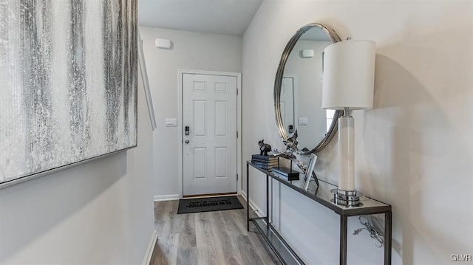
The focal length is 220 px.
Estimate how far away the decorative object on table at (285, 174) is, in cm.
176.5
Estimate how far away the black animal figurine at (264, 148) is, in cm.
229.5
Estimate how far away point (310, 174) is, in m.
1.431
